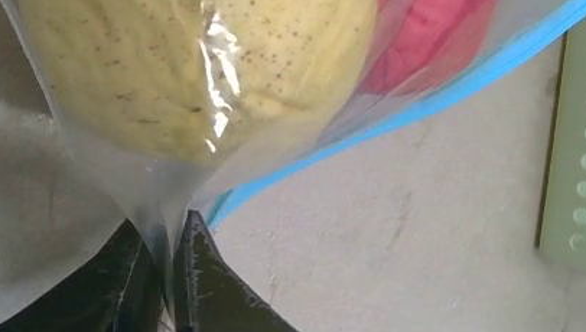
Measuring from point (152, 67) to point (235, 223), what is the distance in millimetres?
116

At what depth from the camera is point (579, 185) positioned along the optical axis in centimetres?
35.9

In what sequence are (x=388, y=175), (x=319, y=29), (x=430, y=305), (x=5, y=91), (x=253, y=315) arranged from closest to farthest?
(x=253, y=315) < (x=319, y=29) < (x=5, y=91) < (x=388, y=175) < (x=430, y=305)

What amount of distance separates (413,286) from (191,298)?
22.4 centimetres

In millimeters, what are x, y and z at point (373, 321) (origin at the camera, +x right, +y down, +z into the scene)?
(33, 66, 281)

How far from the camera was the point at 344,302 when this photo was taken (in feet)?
0.86

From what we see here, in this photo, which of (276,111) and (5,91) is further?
(5,91)

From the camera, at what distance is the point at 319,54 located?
0.11 metres

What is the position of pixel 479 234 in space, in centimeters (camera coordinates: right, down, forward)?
(9.3, 3.4, 33.5)

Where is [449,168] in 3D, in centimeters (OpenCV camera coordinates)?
(7.1, 0.0, 30.2)

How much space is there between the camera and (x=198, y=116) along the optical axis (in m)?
0.10

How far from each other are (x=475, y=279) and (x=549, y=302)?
10.0 cm

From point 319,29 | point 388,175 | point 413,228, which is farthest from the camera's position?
point 413,228

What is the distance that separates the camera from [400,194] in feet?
0.91

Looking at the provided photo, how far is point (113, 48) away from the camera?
0.10 meters

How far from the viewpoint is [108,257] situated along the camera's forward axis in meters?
0.10

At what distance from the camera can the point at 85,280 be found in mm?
94

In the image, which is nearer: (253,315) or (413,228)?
(253,315)

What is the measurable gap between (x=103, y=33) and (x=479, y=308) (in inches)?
11.78

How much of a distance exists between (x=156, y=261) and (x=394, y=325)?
0.675 ft

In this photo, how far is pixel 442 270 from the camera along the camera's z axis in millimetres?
316

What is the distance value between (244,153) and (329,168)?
127mm

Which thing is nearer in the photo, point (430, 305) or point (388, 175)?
point (388, 175)
